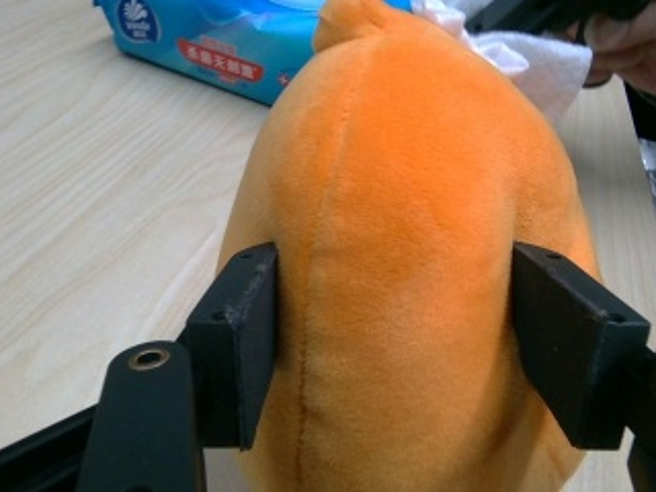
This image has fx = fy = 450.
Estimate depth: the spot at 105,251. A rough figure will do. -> 20 cm
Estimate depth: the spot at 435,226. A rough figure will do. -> 8 cm
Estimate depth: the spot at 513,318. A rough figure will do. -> 9 cm
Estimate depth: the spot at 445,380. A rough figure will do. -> 8 cm
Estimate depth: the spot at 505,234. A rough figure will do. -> 9 cm
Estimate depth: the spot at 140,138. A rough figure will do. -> 26 cm
